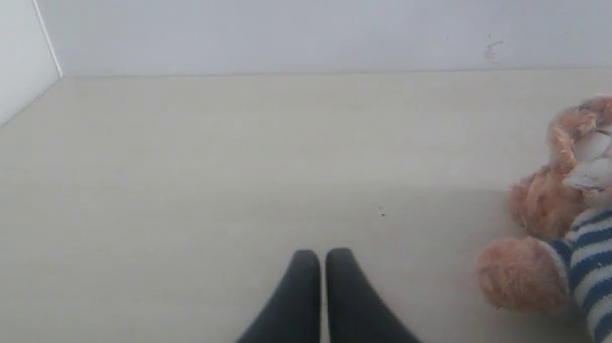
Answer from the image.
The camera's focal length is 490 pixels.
- What's the range from the camera to the teddy bear at (595, 238) in millimetres?
- about 292 mm
- The teddy bear at (595, 238), left or right of the fingertips, and how much in millimetres?
- 158 mm to the right
